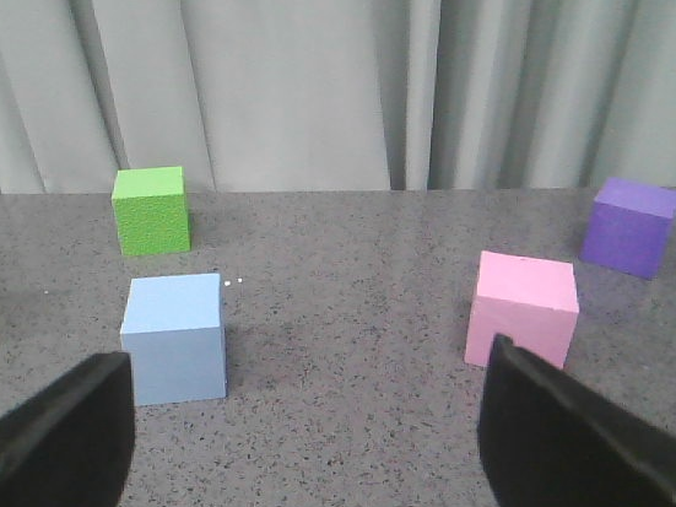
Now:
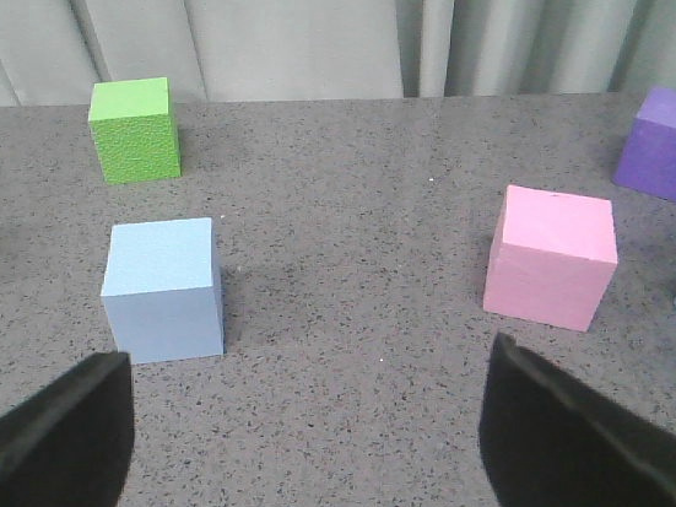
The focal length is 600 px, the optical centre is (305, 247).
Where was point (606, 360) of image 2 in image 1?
hidden
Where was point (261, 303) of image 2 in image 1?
[262, 355]
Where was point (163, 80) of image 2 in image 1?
[179, 168]
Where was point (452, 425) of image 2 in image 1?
[437, 458]
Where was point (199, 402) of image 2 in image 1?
[202, 437]
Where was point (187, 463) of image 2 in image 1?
[190, 489]
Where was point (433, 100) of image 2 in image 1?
[418, 192]
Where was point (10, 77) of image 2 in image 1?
[40, 168]
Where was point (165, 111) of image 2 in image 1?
[179, 192]
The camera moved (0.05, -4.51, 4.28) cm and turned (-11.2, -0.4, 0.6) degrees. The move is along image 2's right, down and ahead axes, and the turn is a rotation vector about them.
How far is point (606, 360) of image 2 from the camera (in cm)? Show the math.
In image 1: hidden, so can't triangulate
Estimated depth: about 35.9 cm
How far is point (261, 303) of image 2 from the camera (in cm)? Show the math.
In image 1: (262, 355)
Lens distortion: small
Without the rotation = (262, 355) rotated by (11.2, 0.4, -0.6) degrees = (267, 237)
Shift in y = 237 - 303 = -66 px
Pixels from centre = 237 - 247 = -10 px
Depth = (focal length * move down - pixels from centre * move ahead) / shift = (600 * (-4.51) - (-10) * 4.28) / (-66) = (-2706 - (-42.8)) / (-66) = -2663.2 / (-66) = 40.4 cm
